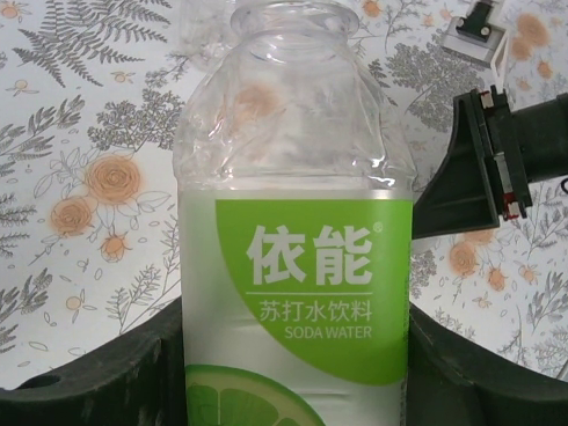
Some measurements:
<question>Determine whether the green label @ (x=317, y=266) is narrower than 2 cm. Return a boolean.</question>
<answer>False</answer>
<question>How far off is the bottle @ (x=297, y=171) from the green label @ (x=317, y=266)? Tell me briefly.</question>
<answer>2.0 cm</answer>
